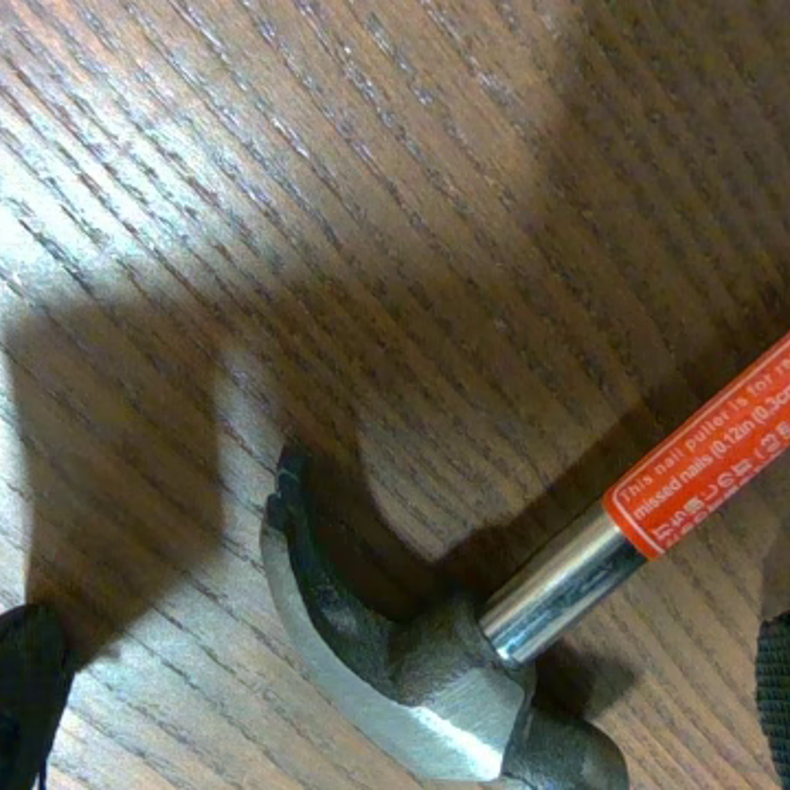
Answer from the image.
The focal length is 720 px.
**How far does the hammer @ (429, 679) sit from the gripper fingertips? Tell me briefly.**
The distance separating the hammer @ (429, 679) from the fingertips is 0.9 cm.

